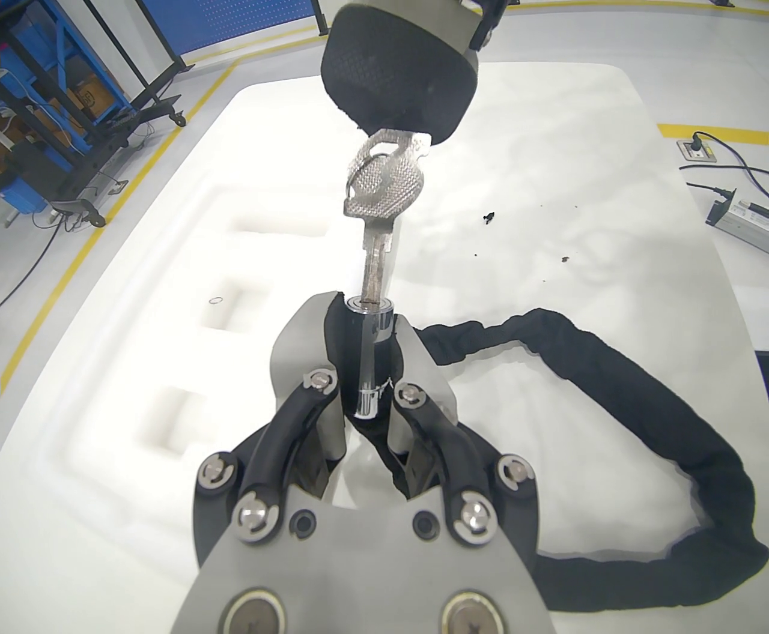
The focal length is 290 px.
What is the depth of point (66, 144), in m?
1.62
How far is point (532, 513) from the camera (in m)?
0.06
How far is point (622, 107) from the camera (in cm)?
31.0
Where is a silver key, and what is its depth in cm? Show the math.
Pixel: (382, 184)
Edges: (364, 304), (394, 130)
Size in pixels = √((394 − 364)² + (304 − 130)²) = 177 px
True size ≈ 5.6 cm
Depth = focal length × true size / size in pixels = 290 × 5.6 / 177 = 9.2 cm
